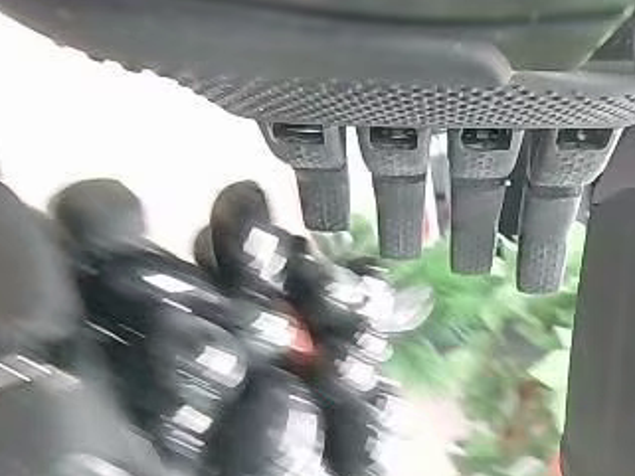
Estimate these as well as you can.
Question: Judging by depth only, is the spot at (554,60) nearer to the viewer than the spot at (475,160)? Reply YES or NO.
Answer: YES

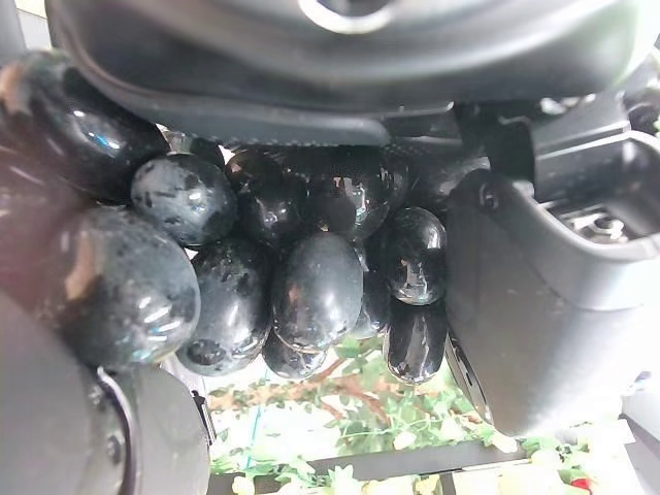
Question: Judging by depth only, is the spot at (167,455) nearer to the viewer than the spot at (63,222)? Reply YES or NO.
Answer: NO

